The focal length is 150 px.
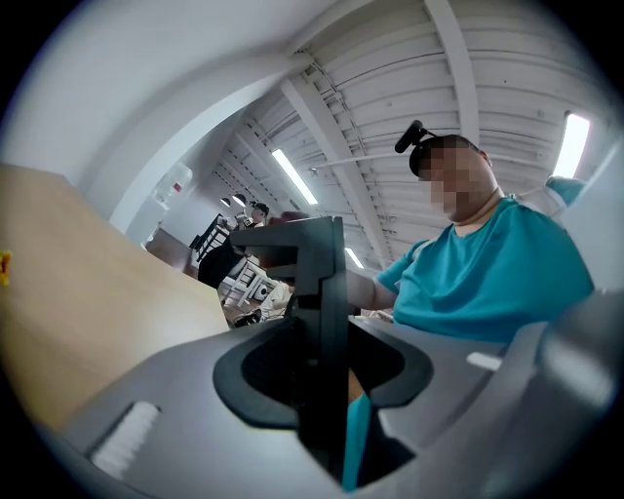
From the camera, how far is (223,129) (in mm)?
2132

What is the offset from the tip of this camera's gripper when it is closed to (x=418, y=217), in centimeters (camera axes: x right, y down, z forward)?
(191.7, -60.2, 229.8)

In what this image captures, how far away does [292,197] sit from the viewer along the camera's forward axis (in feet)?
13.608

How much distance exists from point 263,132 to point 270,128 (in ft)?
0.897

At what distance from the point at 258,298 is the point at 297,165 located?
3552mm

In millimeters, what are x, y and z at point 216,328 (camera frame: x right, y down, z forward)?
(-359, 298, 435)

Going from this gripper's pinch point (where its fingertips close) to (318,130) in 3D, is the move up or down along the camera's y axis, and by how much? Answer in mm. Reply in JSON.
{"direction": "up", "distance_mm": 1537}

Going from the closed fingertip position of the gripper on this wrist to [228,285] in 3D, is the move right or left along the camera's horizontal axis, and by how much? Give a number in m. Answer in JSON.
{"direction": "left", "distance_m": 2.010}

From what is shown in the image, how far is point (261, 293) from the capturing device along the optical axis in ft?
12.635

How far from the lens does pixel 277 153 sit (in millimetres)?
2047

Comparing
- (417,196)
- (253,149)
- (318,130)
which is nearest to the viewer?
(318,130)

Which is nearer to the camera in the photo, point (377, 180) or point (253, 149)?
point (377, 180)

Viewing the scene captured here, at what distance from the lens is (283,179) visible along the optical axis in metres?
3.646

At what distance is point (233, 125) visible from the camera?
2192 mm

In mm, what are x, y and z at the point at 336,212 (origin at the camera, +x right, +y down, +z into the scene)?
(583, -952, 4009)

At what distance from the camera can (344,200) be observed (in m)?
3.312

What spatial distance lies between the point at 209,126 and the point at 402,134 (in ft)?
6.872

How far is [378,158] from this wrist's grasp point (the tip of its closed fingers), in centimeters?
241.9

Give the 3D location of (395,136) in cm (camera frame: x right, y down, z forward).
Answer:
(99.2, -138.0, 145.4)

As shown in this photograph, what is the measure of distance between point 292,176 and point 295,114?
3.508ft

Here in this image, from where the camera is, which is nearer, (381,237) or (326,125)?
(326,125)

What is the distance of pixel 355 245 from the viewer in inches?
193.43

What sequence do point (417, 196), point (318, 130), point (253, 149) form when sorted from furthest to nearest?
1. point (253, 149)
2. point (417, 196)
3. point (318, 130)

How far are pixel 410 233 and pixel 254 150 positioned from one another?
4.030 meters

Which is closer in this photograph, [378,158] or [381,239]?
[378,158]

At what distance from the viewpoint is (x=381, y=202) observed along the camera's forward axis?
2.662 meters

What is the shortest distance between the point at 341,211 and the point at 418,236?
197.0 centimetres
